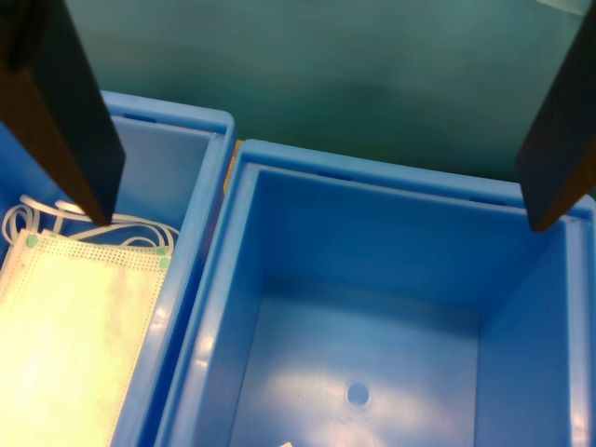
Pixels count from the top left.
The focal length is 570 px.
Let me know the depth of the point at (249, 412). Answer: The camera is separated from the point at (249, 412) by 313 mm.
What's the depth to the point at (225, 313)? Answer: The range from the camera to the point at (225, 313) is 225 mm.
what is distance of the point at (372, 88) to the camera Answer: The estimated depth of the point at (372, 88) from the camera is 321 mm.
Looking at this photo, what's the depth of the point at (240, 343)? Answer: The camera sees the point at (240, 343) at a depth of 285 mm.
